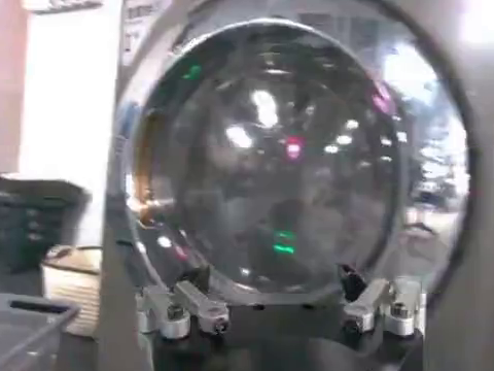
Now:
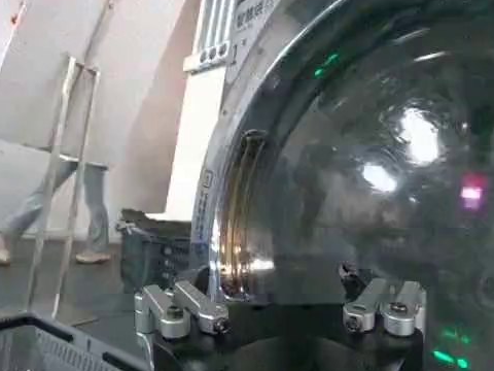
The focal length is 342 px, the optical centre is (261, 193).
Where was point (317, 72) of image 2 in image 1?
[199, 71]
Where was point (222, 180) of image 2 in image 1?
[134, 145]
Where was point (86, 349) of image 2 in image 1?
out of view
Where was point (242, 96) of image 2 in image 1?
[144, 82]
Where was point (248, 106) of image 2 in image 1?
[150, 91]
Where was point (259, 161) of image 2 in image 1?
[159, 130]
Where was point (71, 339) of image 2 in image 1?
out of view
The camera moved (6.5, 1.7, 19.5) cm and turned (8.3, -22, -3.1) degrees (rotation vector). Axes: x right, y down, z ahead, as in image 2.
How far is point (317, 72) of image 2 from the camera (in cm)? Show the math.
Same point in image 1: (199, 71)
Lens distortion: small
Corrected for the turn = (199, 71) rotated by (-8.3, 22, 3.1) degrees = (337, 125)
Disparity in y = 125 - 72 = 53 px
Pixels from centre = 125 - 193 = -68 px
Depth = (focal length · move down - pixels from centre · move ahead) / disparity = (342 · 1.7 - (-68) · 19.5) / 53 = (581.4 - (-1326)) / 53 = 1907.4 / 53 = 36.0 cm
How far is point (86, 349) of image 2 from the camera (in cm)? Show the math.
Same point in image 1: out of view, so can't triangulate
Estimated depth ≈ 72.7 cm
